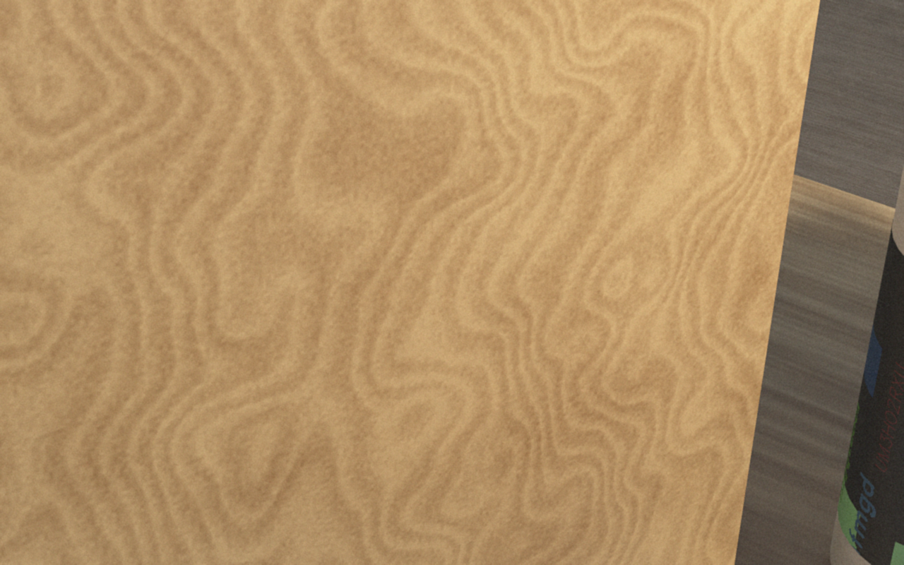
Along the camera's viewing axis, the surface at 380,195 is 29.5 cm out.
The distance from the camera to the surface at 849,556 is 43.9 cm.
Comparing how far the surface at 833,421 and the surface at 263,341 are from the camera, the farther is the surface at 833,421.
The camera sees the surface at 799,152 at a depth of 239.8 cm.
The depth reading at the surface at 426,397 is 32.7 cm.
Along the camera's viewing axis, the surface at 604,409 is 36.3 cm out.
